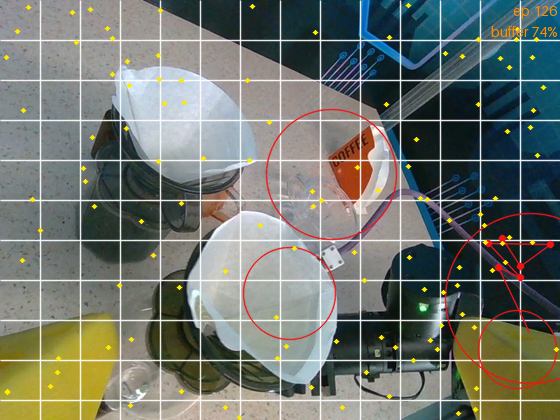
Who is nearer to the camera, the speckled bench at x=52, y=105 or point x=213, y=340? Point x=213, y=340
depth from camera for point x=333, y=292 23.0cm
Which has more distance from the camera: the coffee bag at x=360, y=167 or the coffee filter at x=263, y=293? The coffee bag
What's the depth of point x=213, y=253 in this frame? 20.5cm
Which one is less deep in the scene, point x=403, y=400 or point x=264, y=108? Point x=403, y=400
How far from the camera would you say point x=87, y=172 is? 37.5cm
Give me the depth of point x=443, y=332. 27.6cm
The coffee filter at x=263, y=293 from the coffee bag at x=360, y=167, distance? 44.0cm
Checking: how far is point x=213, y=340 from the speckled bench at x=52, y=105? 36.2cm
